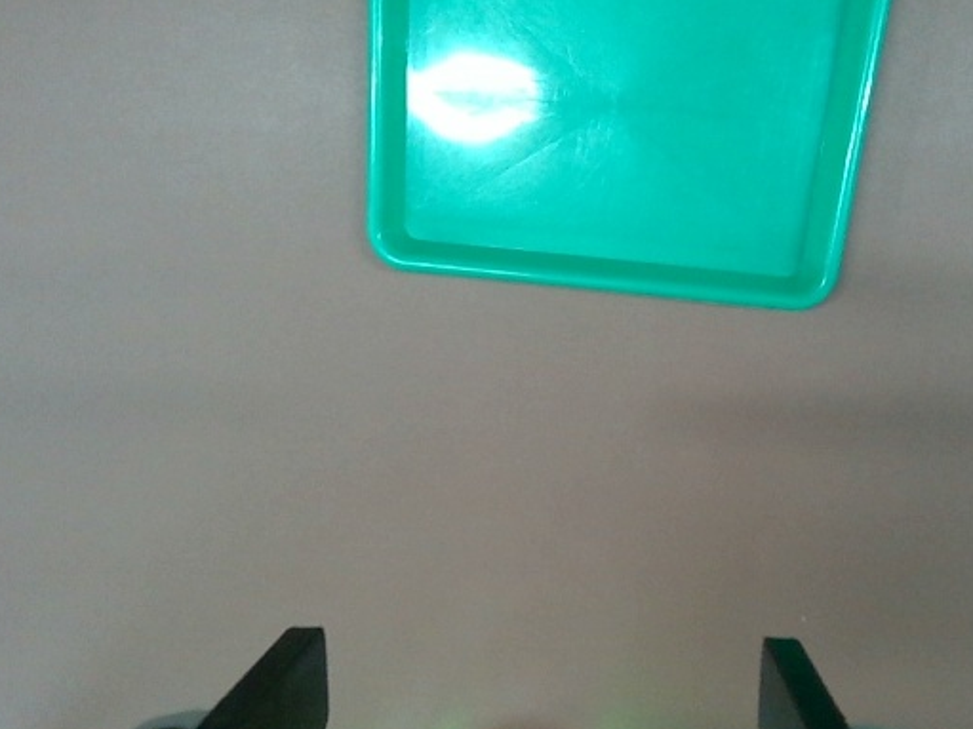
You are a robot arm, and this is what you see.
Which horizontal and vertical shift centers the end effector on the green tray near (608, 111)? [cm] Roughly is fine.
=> Slide 2 cm right and 23 cm up.
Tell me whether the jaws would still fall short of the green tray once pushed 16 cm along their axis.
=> Yes.
